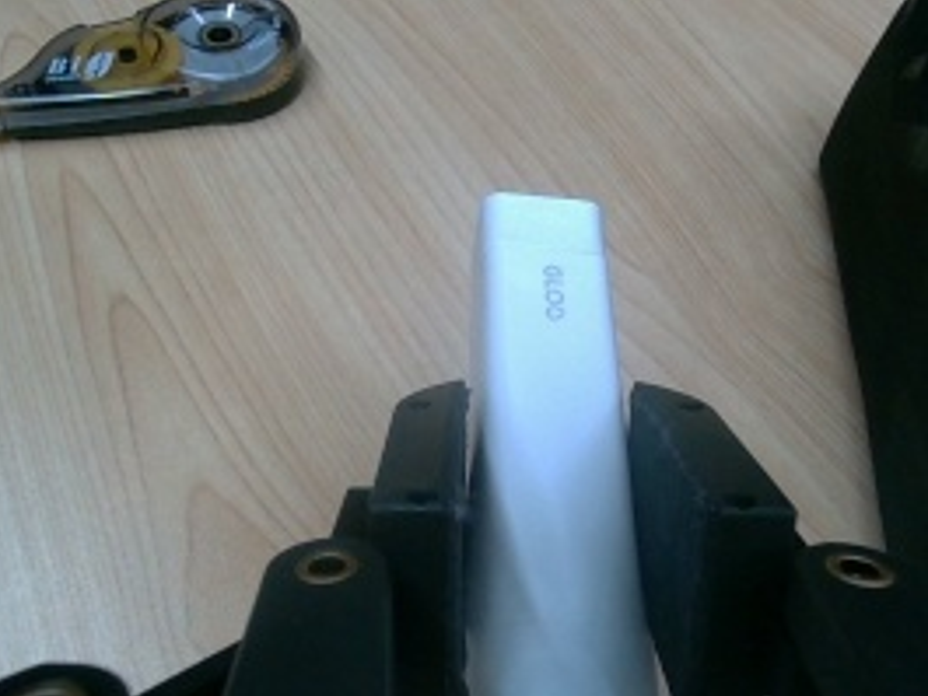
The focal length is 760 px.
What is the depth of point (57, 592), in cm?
15.3
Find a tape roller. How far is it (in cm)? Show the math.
Position in the image: (197, 61)
Edges: (1, 80), (297, 50)
Span in pixels = √((297 - 1)² + (80 - 50)²) = 298 px
True span ≈ 8.2 cm
Distance = focal length × true span / span in pixels = 760 × 8.2 / 298 = 20.9 cm
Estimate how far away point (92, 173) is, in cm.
21.3
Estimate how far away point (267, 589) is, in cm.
6.9
